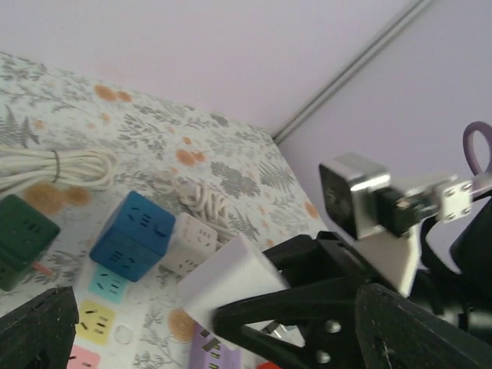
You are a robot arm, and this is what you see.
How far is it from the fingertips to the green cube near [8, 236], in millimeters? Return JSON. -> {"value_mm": 248}
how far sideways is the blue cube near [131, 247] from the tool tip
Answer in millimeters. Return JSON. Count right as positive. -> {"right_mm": -78}
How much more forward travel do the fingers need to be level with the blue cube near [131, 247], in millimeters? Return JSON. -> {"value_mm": 191}
